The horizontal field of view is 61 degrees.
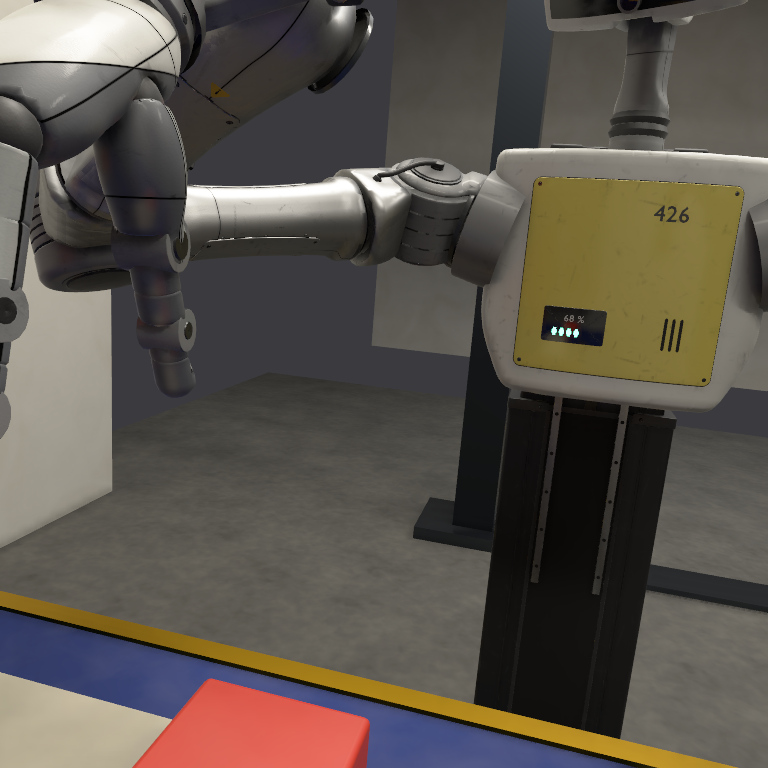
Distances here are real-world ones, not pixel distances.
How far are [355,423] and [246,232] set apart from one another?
359.4 cm

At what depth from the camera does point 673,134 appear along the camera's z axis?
646.3 centimetres

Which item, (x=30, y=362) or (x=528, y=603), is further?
(x=30, y=362)

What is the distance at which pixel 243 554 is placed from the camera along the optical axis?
2.346 m

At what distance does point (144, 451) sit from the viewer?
3.355 m

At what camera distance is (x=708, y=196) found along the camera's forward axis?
68.4cm

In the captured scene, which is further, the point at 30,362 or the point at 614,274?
the point at 30,362

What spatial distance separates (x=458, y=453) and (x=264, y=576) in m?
1.765

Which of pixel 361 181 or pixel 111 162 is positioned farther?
pixel 361 181

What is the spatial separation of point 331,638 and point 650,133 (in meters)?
1.601

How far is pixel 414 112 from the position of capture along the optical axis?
705.1 centimetres

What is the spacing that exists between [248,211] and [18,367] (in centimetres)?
195.1

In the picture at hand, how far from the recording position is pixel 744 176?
0.680m

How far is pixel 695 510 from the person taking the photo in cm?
313.9

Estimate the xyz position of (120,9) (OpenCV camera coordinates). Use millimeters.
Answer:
(-90, -128, 223)

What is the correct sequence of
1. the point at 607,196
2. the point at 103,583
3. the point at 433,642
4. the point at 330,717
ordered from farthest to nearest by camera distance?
the point at 103,583, the point at 433,642, the point at 607,196, the point at 330,717

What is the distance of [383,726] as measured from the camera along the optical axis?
361mm

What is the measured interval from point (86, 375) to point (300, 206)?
219.3 centimetres

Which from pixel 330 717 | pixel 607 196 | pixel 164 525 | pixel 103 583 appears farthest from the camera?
pixel 164 525

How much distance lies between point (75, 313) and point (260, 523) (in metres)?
1.070

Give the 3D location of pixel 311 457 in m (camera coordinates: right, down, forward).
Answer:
(-0.384, 0.389, 3.469)

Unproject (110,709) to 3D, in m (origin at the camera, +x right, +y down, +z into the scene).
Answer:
(-0.091, 0.108, 0.218)

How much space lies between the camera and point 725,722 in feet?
5.458
